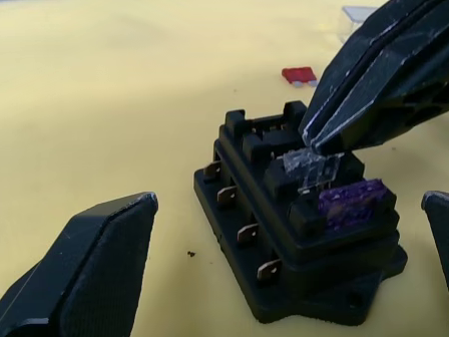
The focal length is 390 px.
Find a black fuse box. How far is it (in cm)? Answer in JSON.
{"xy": [296, 265], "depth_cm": 10.6}
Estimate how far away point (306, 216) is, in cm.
10.2
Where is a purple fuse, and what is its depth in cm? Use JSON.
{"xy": [349, 205], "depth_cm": 10.5}
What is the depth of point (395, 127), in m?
0.10
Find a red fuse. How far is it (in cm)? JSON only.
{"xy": [300, 76], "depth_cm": 25.0}
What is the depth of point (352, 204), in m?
0.10
